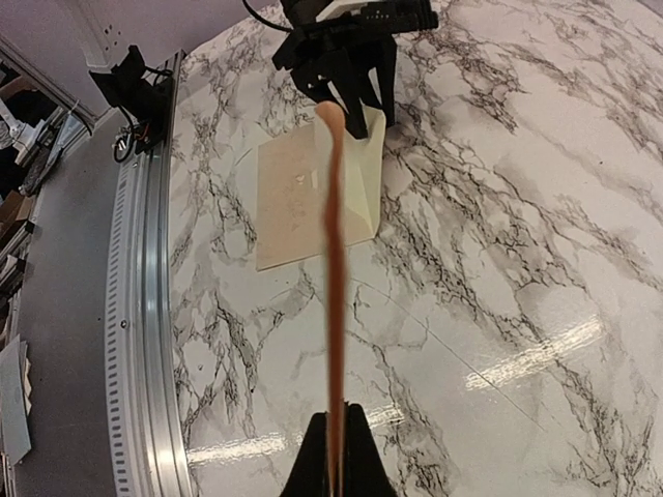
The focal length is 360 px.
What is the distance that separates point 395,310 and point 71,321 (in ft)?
1.552

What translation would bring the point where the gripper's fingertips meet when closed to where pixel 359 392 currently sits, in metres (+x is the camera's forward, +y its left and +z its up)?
(0.151, -0.026, -0.055)

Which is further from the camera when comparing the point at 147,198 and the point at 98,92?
the point at 98,92

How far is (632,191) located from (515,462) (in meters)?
0.225

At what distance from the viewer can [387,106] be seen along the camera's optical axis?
11.65 inches

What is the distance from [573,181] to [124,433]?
0.500 meters

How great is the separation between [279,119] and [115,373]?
0.363 meters

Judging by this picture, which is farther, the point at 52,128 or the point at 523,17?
the point at 52,128

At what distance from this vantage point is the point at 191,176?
0.436 m

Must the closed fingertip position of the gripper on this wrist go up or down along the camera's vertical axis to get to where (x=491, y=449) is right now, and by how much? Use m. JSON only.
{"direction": "down", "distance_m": 0.082}

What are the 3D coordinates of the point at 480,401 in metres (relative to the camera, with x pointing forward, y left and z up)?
(0.208, -0.105, -0.104)

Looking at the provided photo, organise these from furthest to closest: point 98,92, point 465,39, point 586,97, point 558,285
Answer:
point 98,92, point 465,39, point 586,97, point 558,285

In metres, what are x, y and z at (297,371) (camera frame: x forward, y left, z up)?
(0.271, 0.020, -0.099)

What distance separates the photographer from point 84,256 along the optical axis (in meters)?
0.492

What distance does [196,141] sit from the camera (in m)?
0.469

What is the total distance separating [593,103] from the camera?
0.829ft

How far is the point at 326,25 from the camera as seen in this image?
24.5cm

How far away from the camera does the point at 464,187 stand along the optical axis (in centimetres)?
27.6

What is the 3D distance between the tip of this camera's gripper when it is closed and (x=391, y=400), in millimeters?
158

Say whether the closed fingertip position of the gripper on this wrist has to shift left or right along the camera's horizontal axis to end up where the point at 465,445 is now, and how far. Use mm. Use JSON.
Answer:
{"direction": "right", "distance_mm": 94}

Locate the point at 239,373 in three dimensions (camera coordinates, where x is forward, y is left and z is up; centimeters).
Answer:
(29.1, 7.2, -11.0)

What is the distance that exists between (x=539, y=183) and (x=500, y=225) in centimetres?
5.1

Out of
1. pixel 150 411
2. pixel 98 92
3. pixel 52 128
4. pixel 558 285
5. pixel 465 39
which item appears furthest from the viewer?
pixel 52 128

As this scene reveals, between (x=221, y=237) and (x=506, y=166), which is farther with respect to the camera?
(x=221, y=237)

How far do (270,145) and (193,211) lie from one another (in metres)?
0.120

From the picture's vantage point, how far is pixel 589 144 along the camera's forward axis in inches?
9.48

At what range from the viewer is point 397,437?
0.722 feet
